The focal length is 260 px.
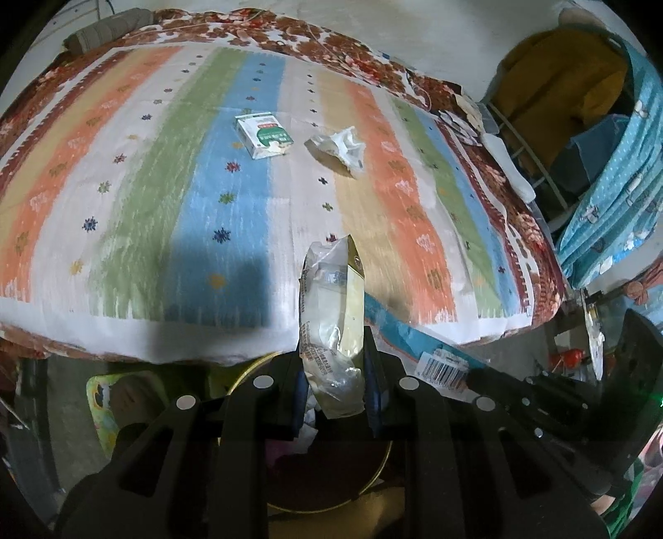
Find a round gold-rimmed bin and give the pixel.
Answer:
(248, 366)

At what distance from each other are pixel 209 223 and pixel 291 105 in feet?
1.191

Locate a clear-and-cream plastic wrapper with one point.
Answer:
[333,314]

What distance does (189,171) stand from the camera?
0.966ft

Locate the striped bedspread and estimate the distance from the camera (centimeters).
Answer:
(165, 186), 26.9 centimeters

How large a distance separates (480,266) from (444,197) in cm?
18.8

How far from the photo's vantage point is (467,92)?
3.377 feet

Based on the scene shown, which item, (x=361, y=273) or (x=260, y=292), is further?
(x=260, y=292)

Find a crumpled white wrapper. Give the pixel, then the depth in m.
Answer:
(340, 147), 0.356 m

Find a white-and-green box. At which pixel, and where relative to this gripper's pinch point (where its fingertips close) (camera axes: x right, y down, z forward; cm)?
(264,136), offset (-11.4, -25.4, 22.2)

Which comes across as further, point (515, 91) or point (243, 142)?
point (515, 91)

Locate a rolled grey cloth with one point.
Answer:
(103, 30)

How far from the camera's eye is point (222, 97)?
39.2 centimetres

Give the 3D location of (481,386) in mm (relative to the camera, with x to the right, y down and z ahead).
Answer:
(105, 80, 148)

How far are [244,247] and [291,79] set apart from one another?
21.30 inches

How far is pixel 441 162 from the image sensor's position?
0.652m

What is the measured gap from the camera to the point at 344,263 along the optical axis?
0.372 ft

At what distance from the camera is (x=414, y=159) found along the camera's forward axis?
580 mm

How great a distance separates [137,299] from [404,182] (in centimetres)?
51.3

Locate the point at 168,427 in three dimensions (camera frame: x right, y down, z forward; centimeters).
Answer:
(-4.9, 4.5, 5.2)

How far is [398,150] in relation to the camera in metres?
0.562

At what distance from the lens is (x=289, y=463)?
371mm
